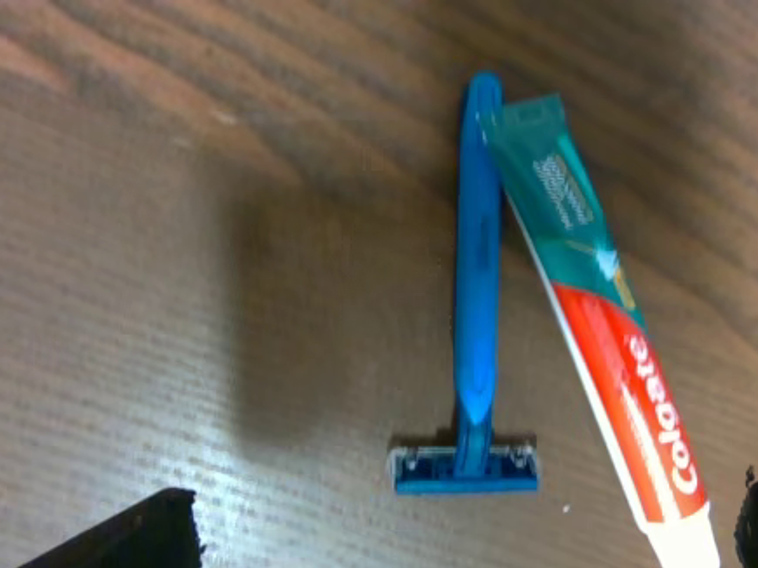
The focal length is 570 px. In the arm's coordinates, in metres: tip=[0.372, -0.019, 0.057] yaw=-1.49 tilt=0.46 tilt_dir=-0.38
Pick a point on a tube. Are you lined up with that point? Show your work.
Tube: at (532, 148)
Spot straight below the gripper: (403, 420)
Offset right in the picture: about 0.032 m
Offset up in the picture: about 0.076 m
Picture right, in the arm's axes = (cos(yaw), sin(yaw)) = (cos(-1.49), sin(-1.49)) = (0.081, -0.997)
Picture up, in the arm's axes = (-sin(yaw), cos(yaw)) = (0.997, 0.081)
Move = offset right * picture right + offset up * picture up = 0.032 * (0.081, -0.997) + 0.076 * (0.997, 0.081) = (0.078, -0.026) m
Target = tip + move = (0.372, -0.019) + (0.078, -0.026) = (0.450, -0.045) m
Length of the move = sqrt(0.078^2 + (-0.026)^2) = 0.082 m
Lined up (within 0.02 m)? 0.082 >= 0.02, so no
